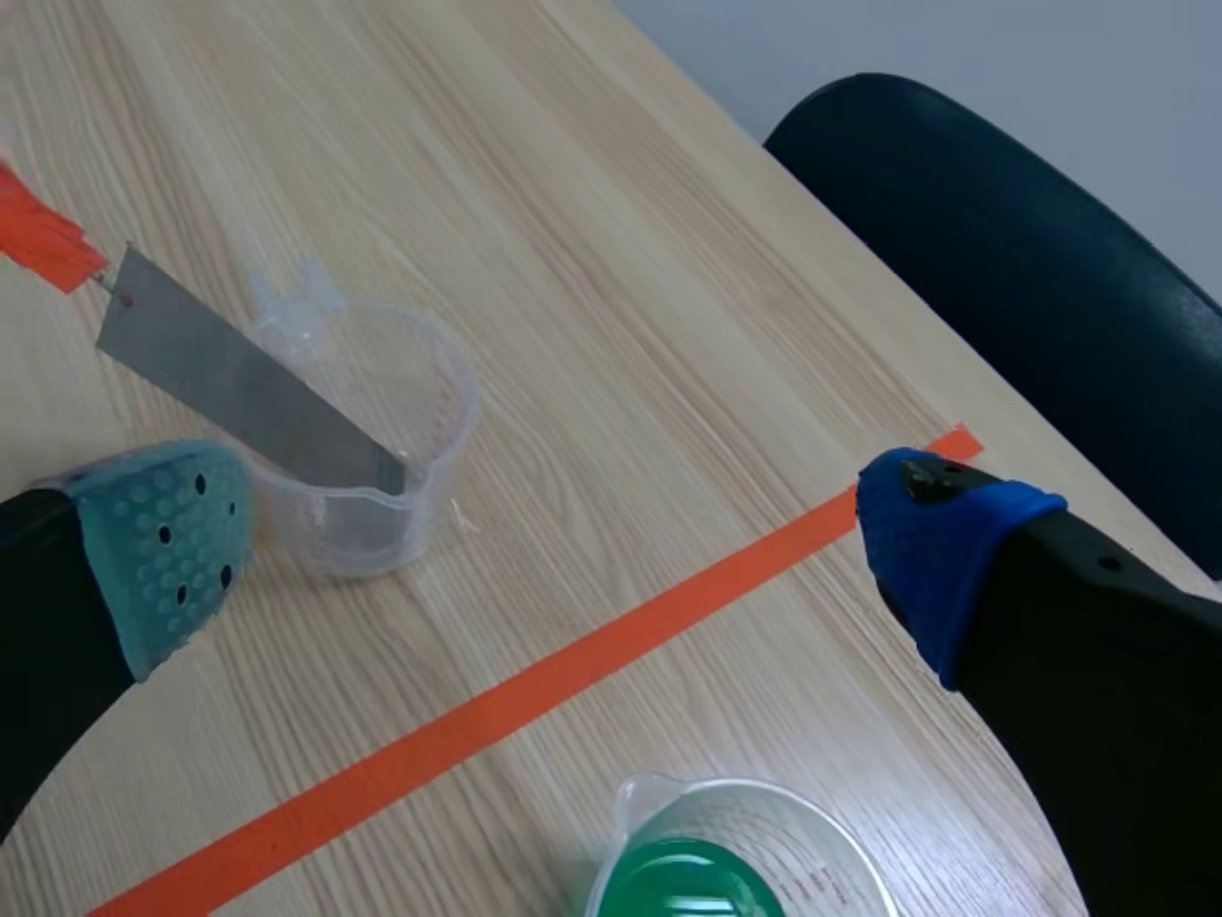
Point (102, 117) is zero centimetres above the table.
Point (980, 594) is twenty-four centimetres above the table.
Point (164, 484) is twenty-two centimetres above the table.
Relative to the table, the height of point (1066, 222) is six centimetres.
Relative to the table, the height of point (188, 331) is eleven centimetres.
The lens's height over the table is thirty-one centimetres.
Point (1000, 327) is zero centimetres above the table.
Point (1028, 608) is twenty-four centimetres above the table.
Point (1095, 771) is twenty-four centimetres above the table.
